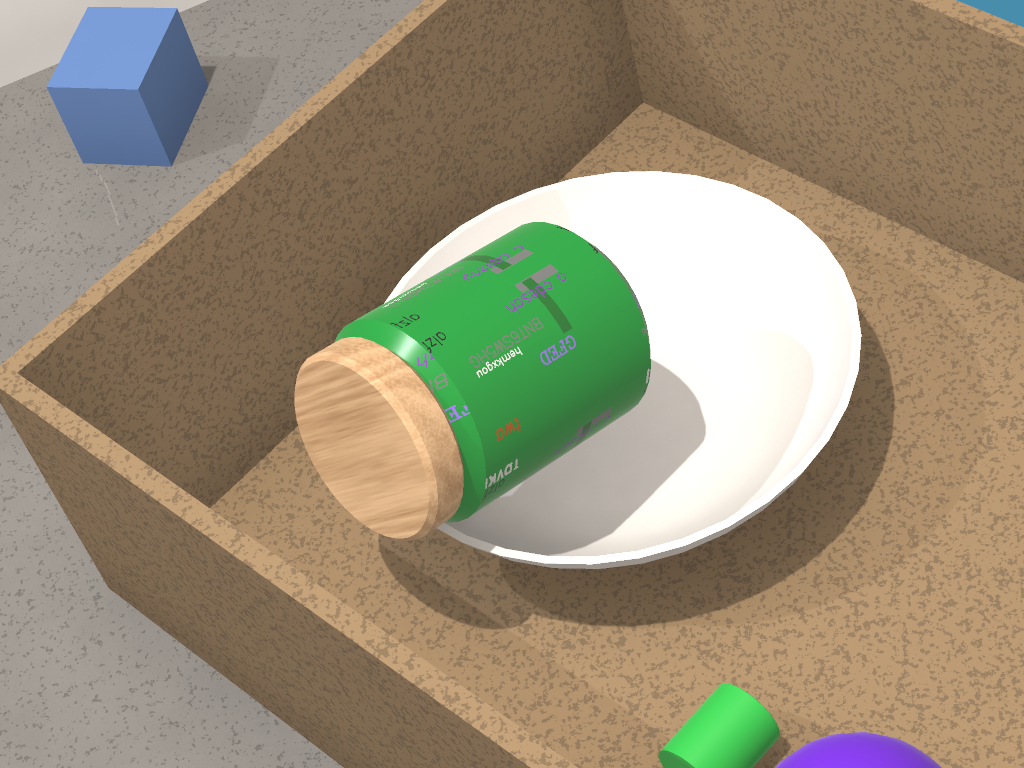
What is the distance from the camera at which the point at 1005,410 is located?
0.78 m

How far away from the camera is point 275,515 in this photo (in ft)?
2.67

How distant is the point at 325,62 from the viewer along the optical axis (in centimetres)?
97.5

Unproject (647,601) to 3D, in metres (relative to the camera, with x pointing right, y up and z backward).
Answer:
(0.046, -0.073, -0.760)

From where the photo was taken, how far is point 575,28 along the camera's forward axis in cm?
86.0

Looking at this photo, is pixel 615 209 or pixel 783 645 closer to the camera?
pixel 783 645

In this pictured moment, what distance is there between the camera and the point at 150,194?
0.94 meters

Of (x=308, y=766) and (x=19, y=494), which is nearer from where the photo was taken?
(x=308, y=766)

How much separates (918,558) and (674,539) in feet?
0.27

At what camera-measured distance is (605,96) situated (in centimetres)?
89.4

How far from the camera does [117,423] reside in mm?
767

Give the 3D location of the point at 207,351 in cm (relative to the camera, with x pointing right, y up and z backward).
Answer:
(-10.6, 1.1, -78.5)

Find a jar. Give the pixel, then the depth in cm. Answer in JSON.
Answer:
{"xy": [473, 380], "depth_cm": 69.8}

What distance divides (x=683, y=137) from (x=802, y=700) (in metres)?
0.27

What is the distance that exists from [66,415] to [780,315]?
0.845 ft

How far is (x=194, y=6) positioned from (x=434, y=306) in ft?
1.18

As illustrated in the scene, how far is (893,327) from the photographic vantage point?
0.81m
